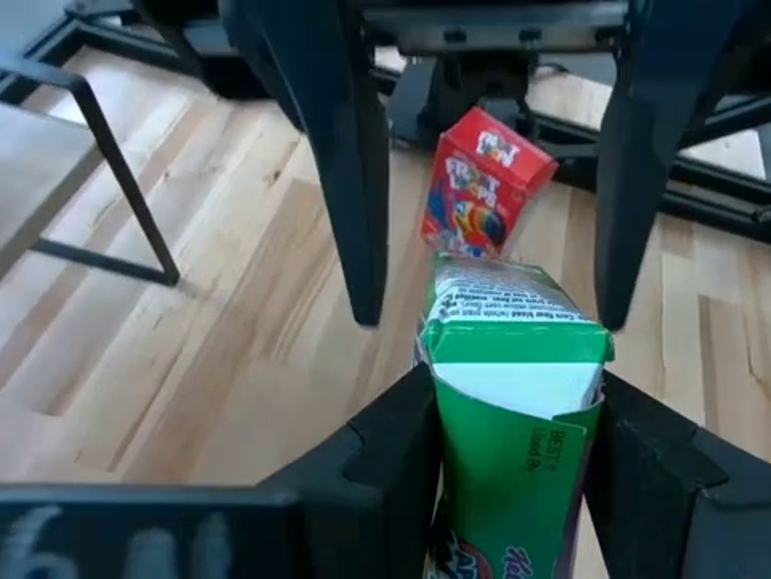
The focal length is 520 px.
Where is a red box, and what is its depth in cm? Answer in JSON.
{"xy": [490, 169], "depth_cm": 35.4}
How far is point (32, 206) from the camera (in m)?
0.24
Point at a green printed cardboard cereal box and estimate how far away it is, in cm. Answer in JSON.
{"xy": [516, 353], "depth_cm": 8.5}
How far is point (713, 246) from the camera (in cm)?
52.4
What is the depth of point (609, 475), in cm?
8.2
